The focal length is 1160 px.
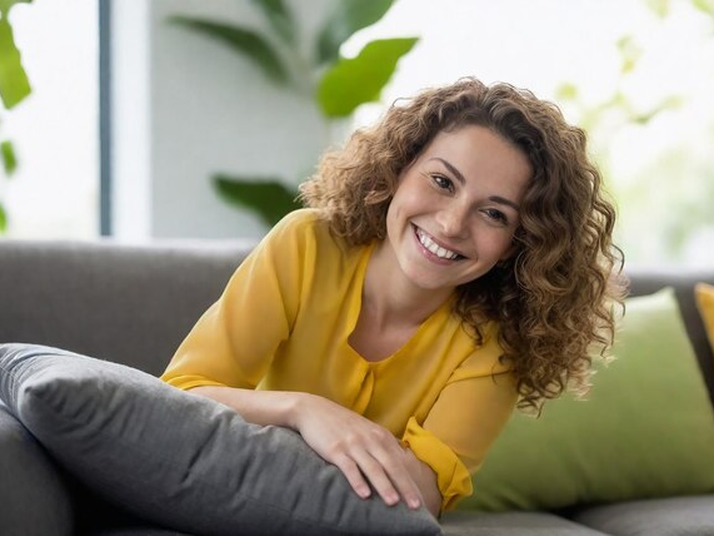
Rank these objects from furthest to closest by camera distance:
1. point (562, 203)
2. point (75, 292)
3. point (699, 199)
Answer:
point (699, 199), point (75, 292), point (562, 203)

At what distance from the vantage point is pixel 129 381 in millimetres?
1416

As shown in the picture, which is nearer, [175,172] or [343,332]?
[343,332]

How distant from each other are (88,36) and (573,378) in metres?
1.90

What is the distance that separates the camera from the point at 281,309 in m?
1.77

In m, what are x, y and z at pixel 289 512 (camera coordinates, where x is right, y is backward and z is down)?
(-0.08, -1.38, 0.29)

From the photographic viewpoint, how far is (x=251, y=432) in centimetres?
143

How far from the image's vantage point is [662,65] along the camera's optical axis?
12.2ft

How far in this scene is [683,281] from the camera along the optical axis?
2667mm

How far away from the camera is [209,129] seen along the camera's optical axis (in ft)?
9.95

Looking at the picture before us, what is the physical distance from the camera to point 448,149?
1.73 meters

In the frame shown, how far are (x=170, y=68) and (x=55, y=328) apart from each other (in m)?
1.06

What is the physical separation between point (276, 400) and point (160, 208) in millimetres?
1517

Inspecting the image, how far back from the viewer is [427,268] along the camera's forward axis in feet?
5.62

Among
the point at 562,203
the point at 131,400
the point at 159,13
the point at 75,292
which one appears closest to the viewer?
the point at 131,400

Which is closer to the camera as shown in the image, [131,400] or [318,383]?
[131,400]

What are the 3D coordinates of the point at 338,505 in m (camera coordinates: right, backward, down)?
(-0.02, -1.39, 0.28)

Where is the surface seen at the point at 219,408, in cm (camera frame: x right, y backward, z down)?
(-17, -145, 18)

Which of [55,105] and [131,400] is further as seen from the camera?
[55,105]

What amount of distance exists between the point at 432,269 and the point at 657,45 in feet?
7.53

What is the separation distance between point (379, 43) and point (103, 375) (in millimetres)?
1701

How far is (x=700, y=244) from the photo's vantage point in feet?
13.0

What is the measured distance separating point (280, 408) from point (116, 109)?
69.9 inches
